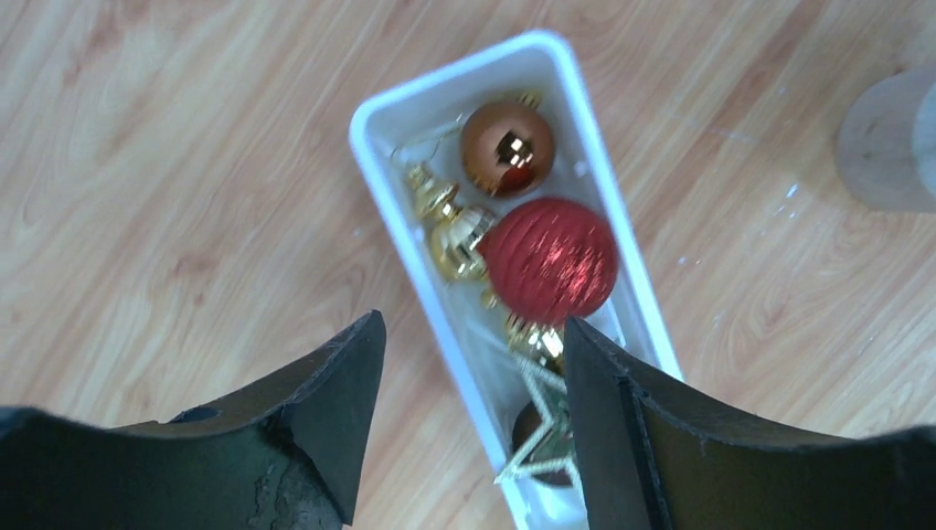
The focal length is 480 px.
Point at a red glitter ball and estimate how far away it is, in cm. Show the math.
Pixel: (548, 248)
Endpoints: (492, 282), (612, 239)
Span in pixels = √((612 - 492)² + (282 - 239)²) = 127 px
True span ≈ 5.4 cm
Depth = focal length × true span / span in pixels = 480 × 5.4 / 127 = 20.4 cm
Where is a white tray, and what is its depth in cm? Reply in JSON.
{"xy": [528, 63], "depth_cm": 20.4}
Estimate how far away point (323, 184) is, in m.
0.267
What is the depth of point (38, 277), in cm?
27.8
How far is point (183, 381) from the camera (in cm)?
28.6
